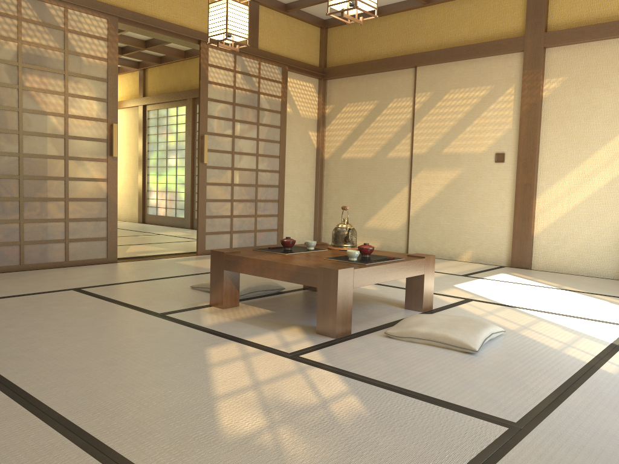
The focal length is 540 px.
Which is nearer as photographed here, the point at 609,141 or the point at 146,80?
the point at 609,141

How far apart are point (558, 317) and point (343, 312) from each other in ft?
4.91

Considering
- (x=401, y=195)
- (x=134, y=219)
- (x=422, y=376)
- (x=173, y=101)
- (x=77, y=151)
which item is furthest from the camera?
(x=134, y=219)

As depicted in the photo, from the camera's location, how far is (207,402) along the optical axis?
1.84 metres

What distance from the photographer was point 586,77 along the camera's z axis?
5123 mm

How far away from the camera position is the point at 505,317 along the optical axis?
327 centimetres

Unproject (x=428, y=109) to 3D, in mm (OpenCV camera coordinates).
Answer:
(1388, -1430, 6232)

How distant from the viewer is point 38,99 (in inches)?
175

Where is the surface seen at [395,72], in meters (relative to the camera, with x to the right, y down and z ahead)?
(1.04, -1.95, 6.54)

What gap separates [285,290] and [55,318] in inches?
61.9

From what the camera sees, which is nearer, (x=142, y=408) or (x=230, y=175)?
(x=142, y=408)

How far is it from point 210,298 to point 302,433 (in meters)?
1.80

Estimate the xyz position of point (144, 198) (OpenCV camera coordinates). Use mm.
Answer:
(-3153, -640, 10225)

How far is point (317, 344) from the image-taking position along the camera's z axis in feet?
8.43

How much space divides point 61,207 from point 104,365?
290cm

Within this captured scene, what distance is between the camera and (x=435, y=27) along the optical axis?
241 inches

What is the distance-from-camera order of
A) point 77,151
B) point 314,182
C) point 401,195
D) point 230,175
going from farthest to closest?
1. point 314,182
2. point 401,195
3. point 230,175
4. point 77,151

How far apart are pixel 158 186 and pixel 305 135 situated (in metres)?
3.98

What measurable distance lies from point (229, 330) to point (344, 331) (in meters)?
0.60

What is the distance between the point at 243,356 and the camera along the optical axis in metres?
2.35

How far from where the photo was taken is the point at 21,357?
7.35ft

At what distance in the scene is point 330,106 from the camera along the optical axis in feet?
23.7

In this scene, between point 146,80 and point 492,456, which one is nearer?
point 492,456
